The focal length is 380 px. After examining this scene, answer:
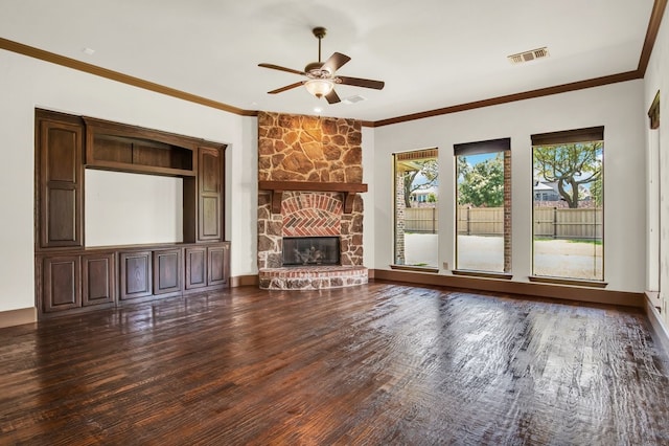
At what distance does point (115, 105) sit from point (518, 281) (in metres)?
6.34

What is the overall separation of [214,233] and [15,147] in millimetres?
2867

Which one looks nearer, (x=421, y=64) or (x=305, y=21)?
(x=305, y=21)

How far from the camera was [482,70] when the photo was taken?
489cm

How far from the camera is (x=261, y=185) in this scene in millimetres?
6523

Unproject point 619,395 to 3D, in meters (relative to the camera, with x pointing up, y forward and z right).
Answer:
(-1.14, 2.52, 1.88)

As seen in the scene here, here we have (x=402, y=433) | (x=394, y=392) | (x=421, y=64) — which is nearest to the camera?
(x=402, y=433)

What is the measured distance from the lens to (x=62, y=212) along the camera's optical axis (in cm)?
465

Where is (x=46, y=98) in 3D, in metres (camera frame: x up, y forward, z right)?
(1.45, 4.46, -3.37)

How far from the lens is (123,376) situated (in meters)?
2.87

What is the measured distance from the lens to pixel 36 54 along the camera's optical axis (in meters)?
4.34

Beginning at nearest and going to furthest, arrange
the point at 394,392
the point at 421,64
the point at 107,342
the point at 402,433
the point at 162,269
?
the point at 402,433 → the point at 394,392 → the point at 107,342 → the point at 421,64 → the point at 162,269

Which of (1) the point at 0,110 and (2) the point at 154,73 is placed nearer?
(1) the point at 0,110

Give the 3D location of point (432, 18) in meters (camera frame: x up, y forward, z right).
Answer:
(1.94, 3.62, 0.93)

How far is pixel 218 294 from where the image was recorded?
592cm

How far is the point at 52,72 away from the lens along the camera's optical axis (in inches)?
177

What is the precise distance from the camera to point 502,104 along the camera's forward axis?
6031 millimetres

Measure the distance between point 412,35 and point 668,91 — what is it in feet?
7.62

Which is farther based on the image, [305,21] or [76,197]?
[76,197]

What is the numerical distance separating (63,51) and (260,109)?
114 inches

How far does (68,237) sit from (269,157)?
127 inches

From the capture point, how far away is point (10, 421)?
2.22 meters

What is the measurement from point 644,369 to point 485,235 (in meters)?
3.46
